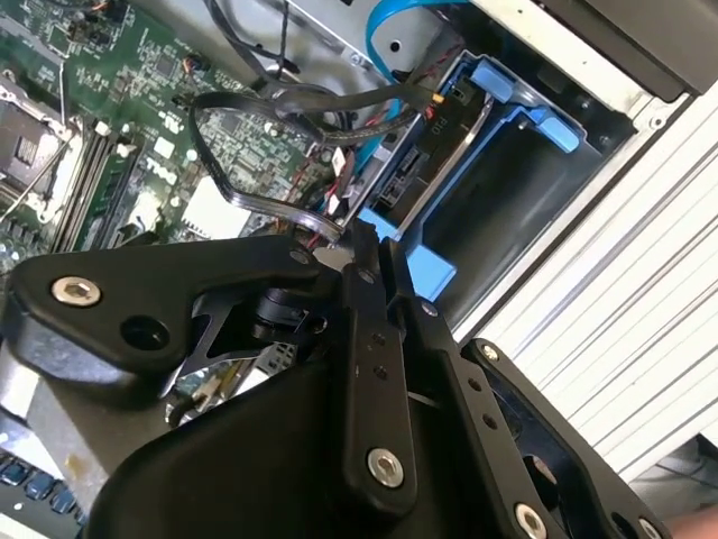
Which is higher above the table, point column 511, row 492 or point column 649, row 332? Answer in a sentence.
It's point column 511, row 492.
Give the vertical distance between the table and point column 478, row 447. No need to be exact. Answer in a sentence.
It's 28 centimeters up.
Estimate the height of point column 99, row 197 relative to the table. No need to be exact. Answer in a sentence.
Its height is 4 centimeters.
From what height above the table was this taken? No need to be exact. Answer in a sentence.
The camera is at 34 centimeters.
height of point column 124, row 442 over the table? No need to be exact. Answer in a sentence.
It's 29 centimeters up.
